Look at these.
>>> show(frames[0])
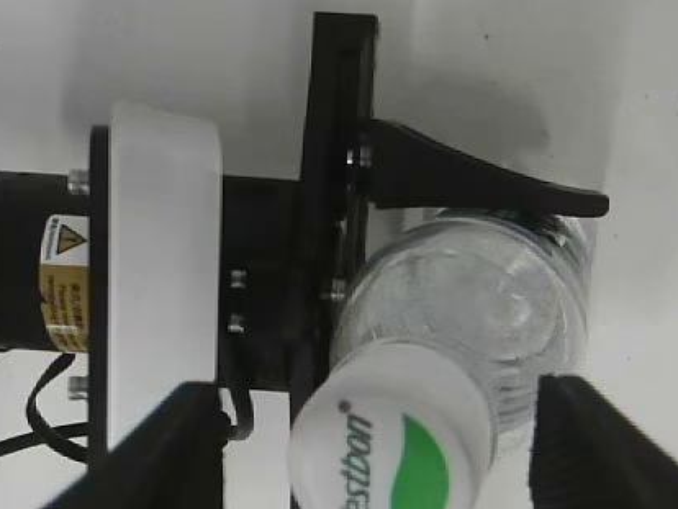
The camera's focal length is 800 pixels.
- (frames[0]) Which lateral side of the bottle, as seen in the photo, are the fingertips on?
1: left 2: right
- 1
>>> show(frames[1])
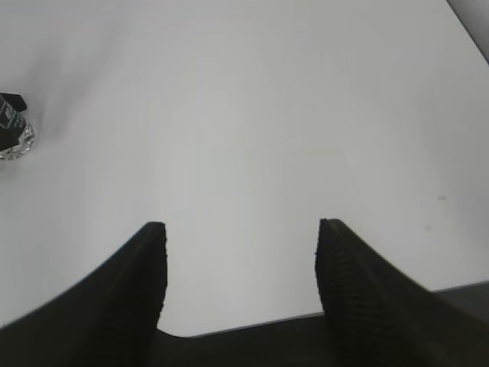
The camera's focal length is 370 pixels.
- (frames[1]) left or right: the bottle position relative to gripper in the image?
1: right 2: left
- 2
